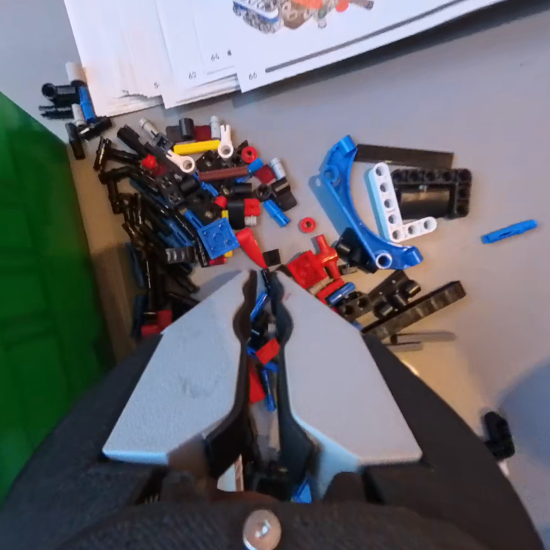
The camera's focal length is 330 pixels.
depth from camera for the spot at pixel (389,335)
~6.7 in
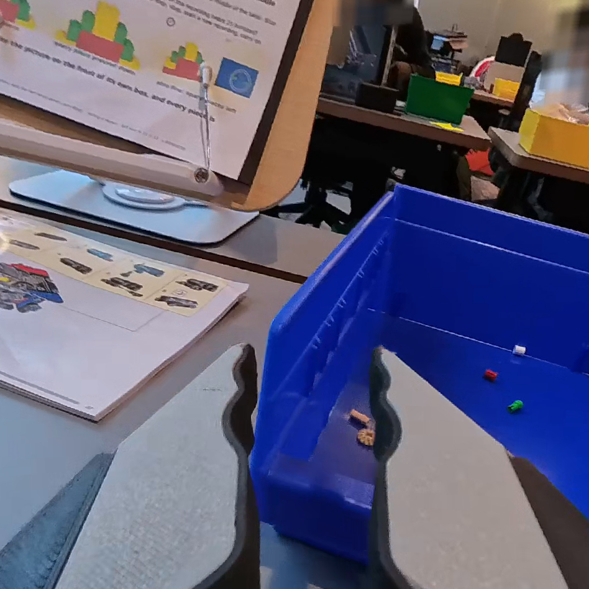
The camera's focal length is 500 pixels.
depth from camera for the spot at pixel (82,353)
~12.0 in
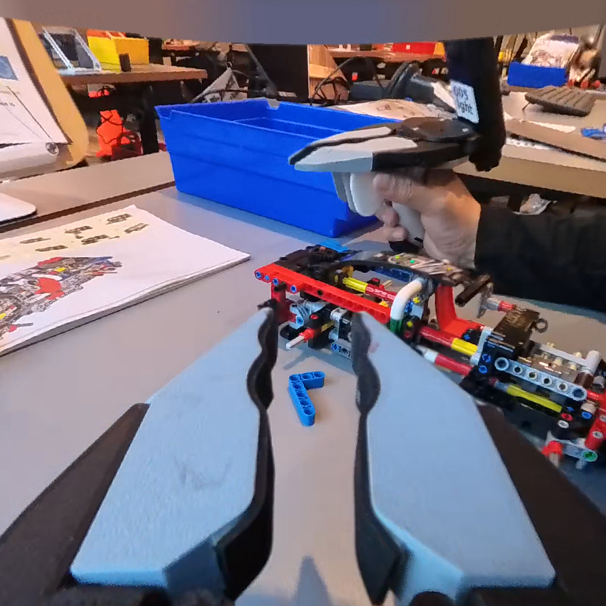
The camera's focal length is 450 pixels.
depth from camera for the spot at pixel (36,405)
~10.2 in
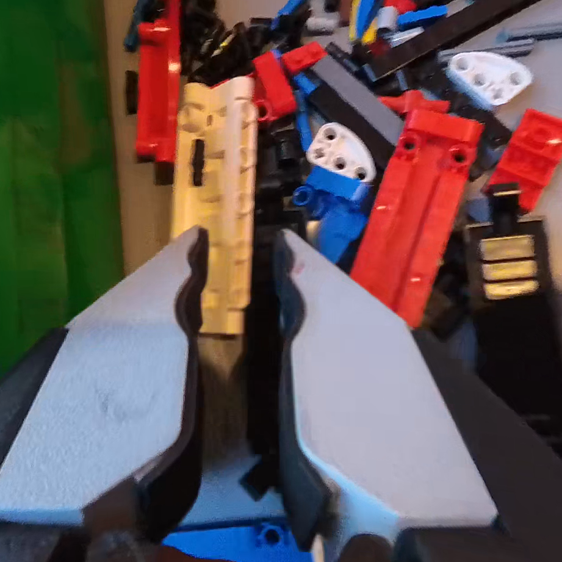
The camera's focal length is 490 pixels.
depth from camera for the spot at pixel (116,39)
~7.9 in
